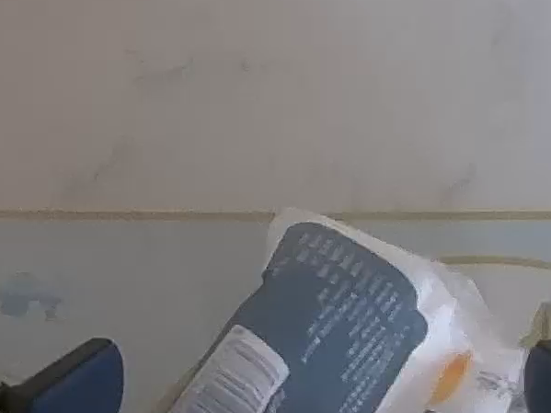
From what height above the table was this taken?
The camera is at 0.213m.
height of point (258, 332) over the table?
Its height is 0.066m.
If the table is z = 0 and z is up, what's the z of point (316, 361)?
Its height is 0.056m.
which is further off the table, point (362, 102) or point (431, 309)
It's point (431, 309).
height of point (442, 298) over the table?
It's 0.033m up.
